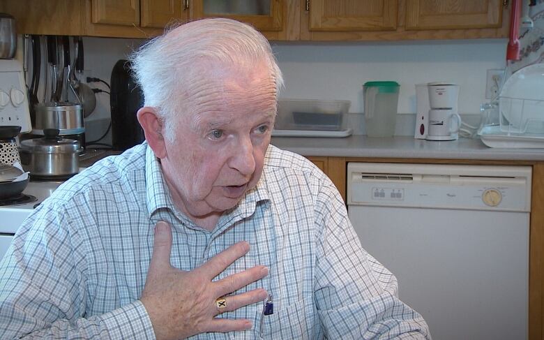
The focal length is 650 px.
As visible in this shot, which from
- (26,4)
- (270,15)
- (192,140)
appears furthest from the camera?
(270,15)

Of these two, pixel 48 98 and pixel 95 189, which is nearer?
pixel 95 189

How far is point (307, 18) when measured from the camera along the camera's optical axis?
9.59 feet

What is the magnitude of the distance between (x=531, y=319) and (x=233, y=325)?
5.93 feet

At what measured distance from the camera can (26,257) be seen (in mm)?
1130

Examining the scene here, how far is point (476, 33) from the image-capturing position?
2.79 meters

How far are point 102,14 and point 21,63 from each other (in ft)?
1.18

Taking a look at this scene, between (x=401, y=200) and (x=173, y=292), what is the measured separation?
1629 mm

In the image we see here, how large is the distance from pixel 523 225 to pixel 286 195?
5.04ft

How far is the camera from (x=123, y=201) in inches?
49.2

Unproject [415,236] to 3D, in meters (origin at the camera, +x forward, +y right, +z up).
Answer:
(2.63, 0.58, -0.27)

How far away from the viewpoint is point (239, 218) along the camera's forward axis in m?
1.25

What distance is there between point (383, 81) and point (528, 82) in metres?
0.67

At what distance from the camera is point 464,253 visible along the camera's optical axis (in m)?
2.60

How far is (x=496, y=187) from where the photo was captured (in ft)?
8.33

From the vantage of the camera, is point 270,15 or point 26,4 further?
point 270,15

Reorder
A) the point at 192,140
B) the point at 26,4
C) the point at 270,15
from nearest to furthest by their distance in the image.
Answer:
the point at 192,140, the point at 26,4, the point at 270,15

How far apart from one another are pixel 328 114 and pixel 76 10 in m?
1.23

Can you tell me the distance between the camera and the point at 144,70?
1.14m

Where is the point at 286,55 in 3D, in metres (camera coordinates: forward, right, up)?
(3.35, 0.08, 0.59)

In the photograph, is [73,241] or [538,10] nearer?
[73,241]

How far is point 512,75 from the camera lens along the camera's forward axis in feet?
9.46

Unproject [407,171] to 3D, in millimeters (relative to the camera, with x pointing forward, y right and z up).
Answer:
(2619, 547, -6)
